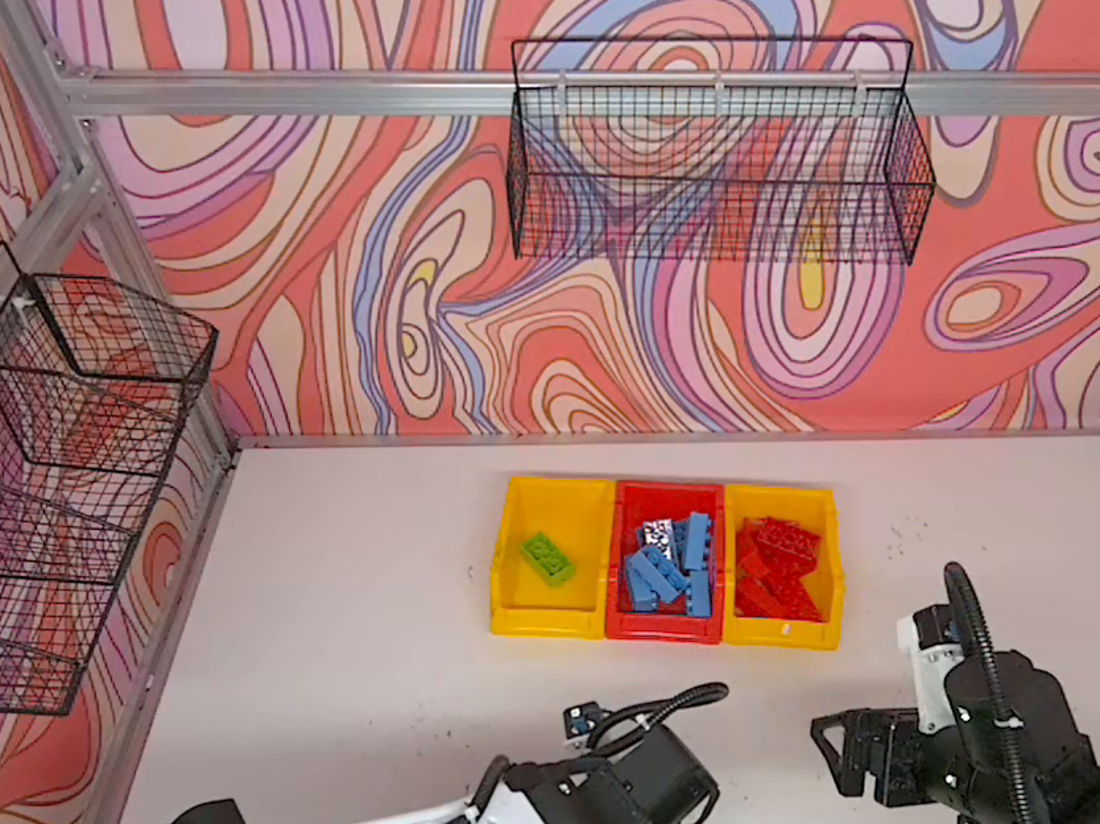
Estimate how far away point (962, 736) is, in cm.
62.4
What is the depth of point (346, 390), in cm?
122.7
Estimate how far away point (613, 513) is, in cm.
107.0
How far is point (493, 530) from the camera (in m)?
1.054
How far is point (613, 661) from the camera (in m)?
1.008
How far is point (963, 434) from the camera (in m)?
1.293
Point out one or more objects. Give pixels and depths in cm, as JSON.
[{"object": "blue lego brick", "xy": [653, 576], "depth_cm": 103.8}, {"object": "pile of red legos", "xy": [776, 557], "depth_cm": 108.7}, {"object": "red plastic bin", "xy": [635, 502], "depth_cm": 106.9}]
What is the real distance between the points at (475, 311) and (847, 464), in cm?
50.3
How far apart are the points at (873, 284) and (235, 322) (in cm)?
75.7
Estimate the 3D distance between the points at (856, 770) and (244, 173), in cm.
84.9
